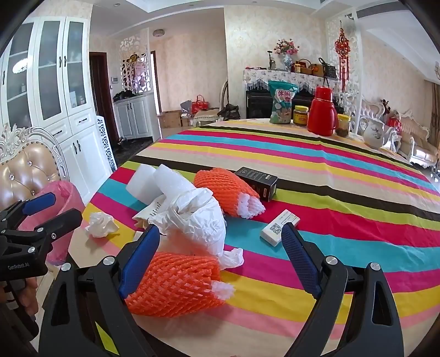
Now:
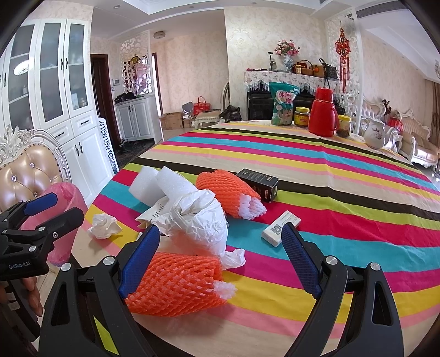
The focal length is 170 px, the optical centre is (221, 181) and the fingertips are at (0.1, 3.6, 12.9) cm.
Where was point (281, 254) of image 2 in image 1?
[281, 254]
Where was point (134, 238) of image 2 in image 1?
[132, 237]
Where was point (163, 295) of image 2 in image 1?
[160, 295]
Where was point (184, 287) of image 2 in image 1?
[181, 287]
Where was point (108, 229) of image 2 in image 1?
[105, 228]
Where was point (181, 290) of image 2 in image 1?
[179, 290]
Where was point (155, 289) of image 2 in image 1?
[151, 290]
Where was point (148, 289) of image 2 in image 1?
[144, 289]
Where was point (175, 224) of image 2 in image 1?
[172, 223]
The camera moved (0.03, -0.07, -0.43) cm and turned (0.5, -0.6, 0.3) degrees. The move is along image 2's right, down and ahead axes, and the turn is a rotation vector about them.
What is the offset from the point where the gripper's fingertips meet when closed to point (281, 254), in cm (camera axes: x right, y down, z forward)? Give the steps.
Same point in image 1: (281, 254)
Lens distortion: too large to triangulate
Depth by eye ~ 22.4 cm
Right of the camera ~ 8.9 cm
Down from the camera ~ 10.8 cm
From the fingertips = (right, down, depth) - fingertips = (8.9, 10.8, 22.4) - (0.1, 3.6, 12.9) = (8.8, 7.2, 9.5) cm
Between the fingers? no
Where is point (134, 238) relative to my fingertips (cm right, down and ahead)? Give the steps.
Same point in image 1: (132, 237)
Lens distortion: too large to triangulate
Depth by eye ~ 26.1 cm
Right of the camera ~ -15.5 cm
Down from the camera ~ 10.2 cm
From the fingertips = (right, down, depth) - fingertips = (-15.5, 10.2, 26.1) - (0.1, 3.6, 12.9) = (-15.6, 6.6, 13.2) cm
Between the fingers? no
